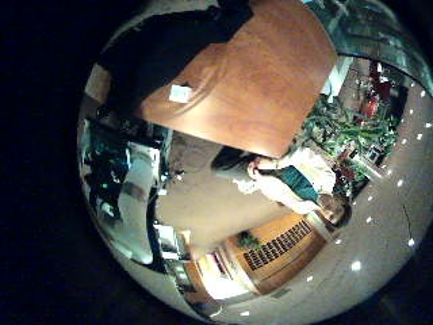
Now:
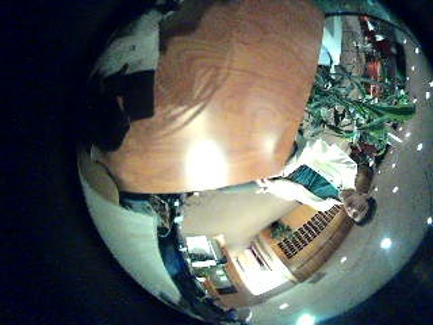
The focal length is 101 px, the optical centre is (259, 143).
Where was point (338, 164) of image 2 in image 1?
[321, 171]
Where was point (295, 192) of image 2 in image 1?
[279, 192]
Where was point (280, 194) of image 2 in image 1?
[266, 191]
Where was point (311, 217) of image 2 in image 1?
[281, 234]
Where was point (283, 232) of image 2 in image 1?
[250, 243]
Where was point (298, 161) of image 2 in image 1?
[288, 161]
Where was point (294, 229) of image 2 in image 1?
[262, 243]
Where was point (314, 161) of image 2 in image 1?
[301, 164]
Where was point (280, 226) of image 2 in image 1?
[248, 237]
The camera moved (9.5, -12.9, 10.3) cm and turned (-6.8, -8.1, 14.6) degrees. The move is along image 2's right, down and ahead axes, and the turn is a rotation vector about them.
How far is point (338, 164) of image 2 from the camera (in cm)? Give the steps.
In image 1: (321, 171)
Lens distortion: too large to triangulate
Depth ≈ 51.7 cm
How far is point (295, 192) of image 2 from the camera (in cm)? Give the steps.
In image 1: (279, 192)
Lens distortion: too large to triangulate
Depth ≈ 64.6 cm
